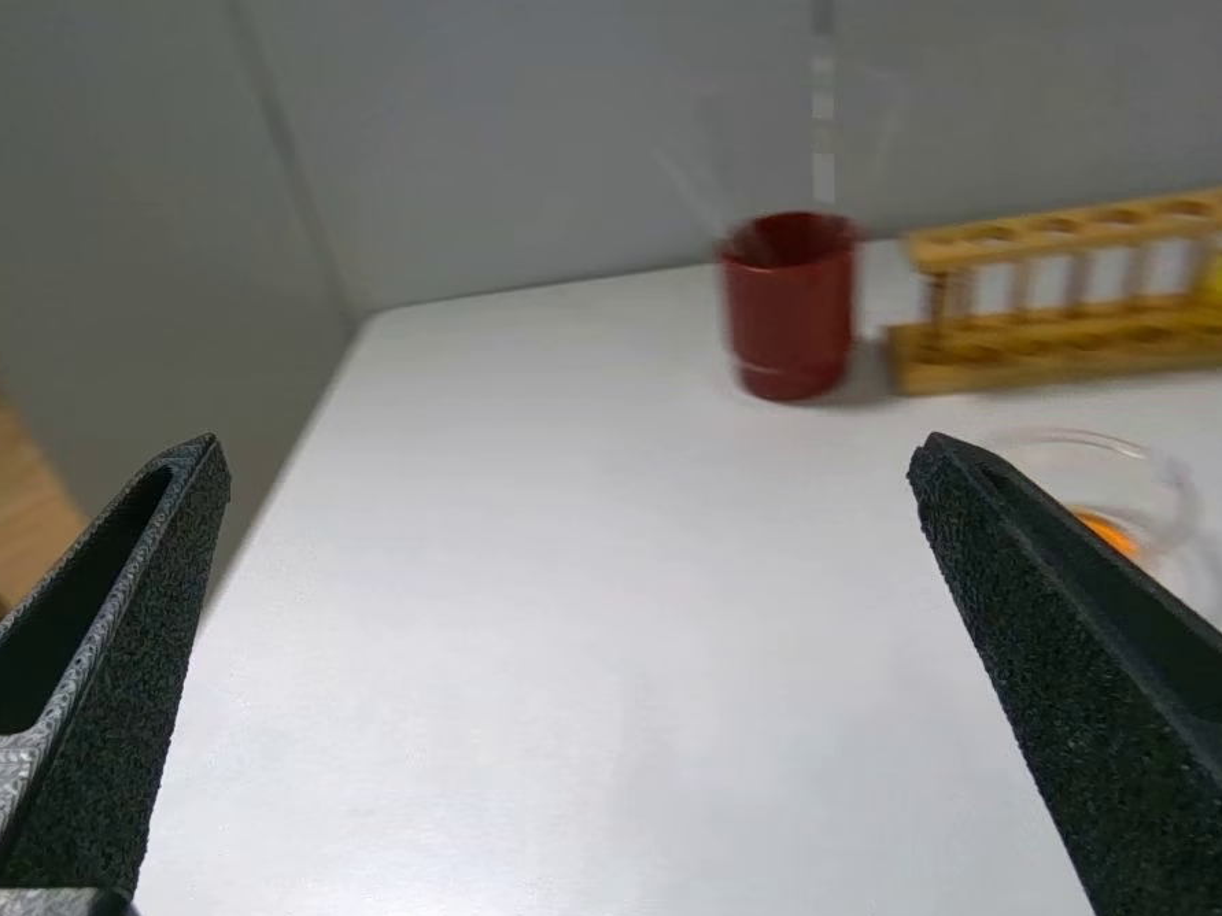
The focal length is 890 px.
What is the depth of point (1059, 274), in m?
0.549
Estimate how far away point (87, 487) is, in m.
0.984
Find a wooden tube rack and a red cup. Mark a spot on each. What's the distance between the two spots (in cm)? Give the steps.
Wooden tube rack: at (1145, 331), depth ≈ 47.7 cm
Red cup: at (772, 283), depth ≈ 48.2 cm
Offset across the image ≈ 20.4 cm
Depth offset = 48.2 - 47.7 = 0.5 cm
Total distance = √(offset across the image² + depth offset²) = √(20.4² + 0.5²) = 20.4 cm
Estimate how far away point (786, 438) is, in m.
0.495
